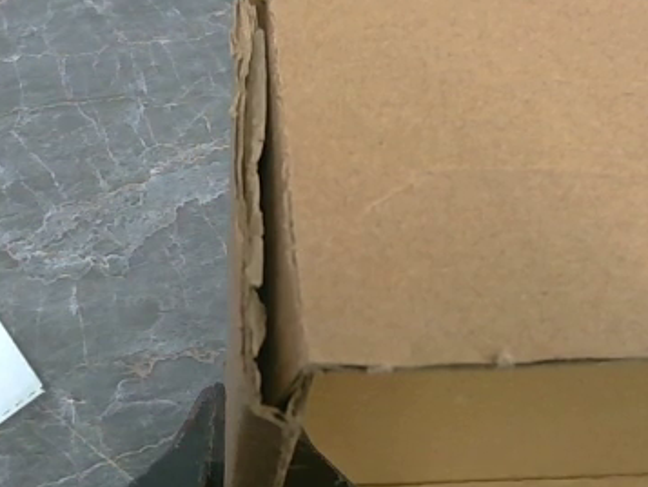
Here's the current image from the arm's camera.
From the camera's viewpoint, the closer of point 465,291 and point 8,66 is point 465,291.
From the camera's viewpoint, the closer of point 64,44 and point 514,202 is point 514,202.
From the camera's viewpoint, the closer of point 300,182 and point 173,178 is point 300,182.
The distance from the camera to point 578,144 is 8.6 cm.
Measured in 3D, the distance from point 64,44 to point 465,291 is 30.2 cm.
